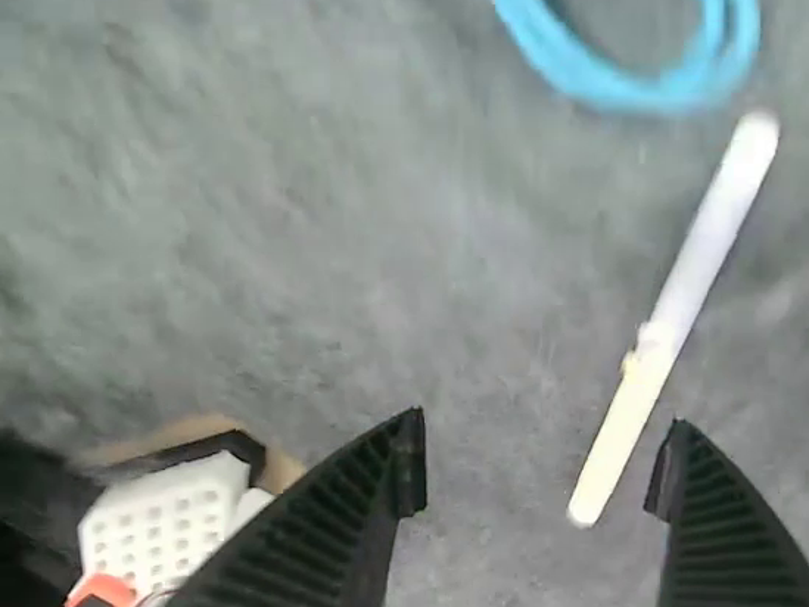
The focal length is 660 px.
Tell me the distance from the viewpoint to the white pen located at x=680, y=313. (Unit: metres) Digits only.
0.204
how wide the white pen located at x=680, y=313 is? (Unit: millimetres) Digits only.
13
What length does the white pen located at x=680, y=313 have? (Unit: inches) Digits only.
5.9
